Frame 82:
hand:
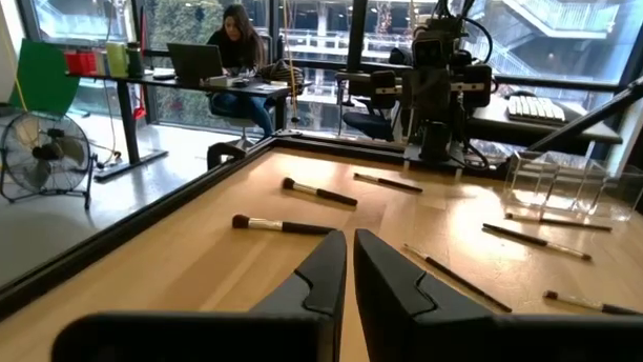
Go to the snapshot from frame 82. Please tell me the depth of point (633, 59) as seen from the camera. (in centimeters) roughly 252.0 centimeters
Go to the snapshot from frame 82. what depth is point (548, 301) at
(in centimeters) roughly 36.1 centimeters
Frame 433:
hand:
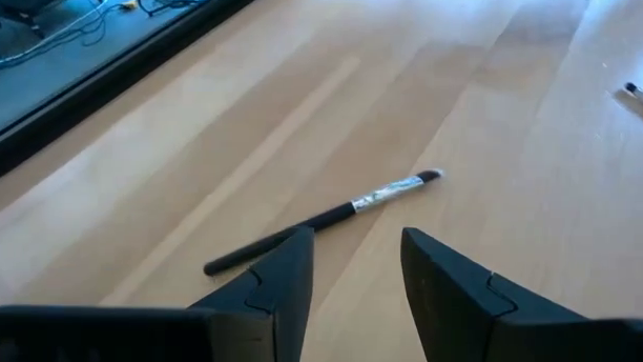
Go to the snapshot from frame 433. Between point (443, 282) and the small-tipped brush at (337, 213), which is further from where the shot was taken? the small-tipped brush at (337, 213)
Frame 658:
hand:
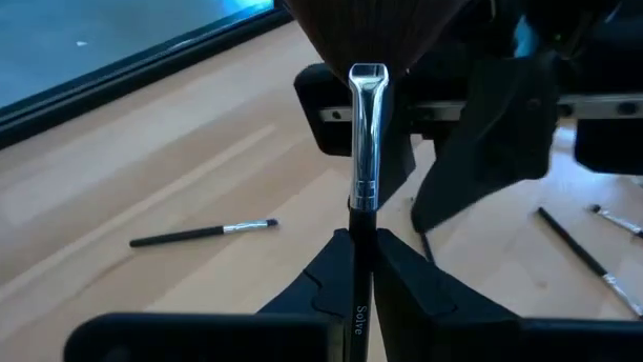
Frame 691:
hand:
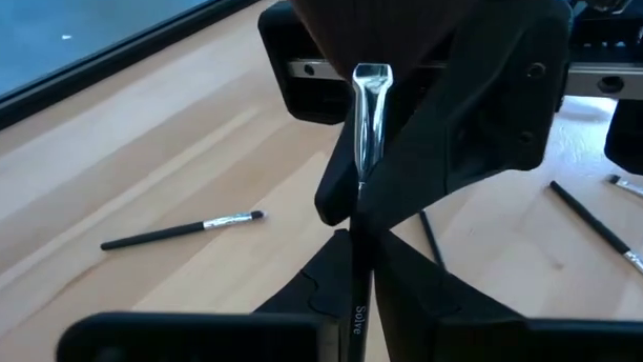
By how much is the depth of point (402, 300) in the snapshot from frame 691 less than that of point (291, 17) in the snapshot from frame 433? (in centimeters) 25.9 centimeters
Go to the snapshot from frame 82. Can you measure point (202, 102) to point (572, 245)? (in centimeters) roughly 367.5 centimeters
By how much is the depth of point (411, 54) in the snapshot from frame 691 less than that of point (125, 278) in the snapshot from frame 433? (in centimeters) 7.6 centimeters
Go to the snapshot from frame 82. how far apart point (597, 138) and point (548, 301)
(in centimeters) roughly 64.1 centimeters
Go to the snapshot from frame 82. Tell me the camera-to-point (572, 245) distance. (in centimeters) roughly 47.6 centimeters
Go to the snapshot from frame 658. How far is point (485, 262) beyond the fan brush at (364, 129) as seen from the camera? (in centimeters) roughly 24.0 centimeters
